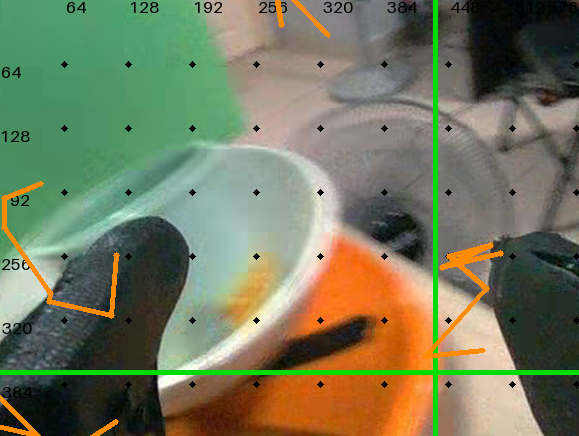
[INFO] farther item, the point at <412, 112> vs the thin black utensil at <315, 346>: the point at <412, 112>
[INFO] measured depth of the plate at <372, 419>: 20.2 centimeters
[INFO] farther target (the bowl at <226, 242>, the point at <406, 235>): the point at <406, 235>
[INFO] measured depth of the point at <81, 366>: 6.1 centimeters
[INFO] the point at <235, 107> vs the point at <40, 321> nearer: the point at <40, 321>
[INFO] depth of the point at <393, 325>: 23.3 centimeters
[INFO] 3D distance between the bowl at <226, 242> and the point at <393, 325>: 8.2 centimeters
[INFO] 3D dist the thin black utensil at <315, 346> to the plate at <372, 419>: 4.9 centimeters
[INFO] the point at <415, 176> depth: 82.9 centimeters
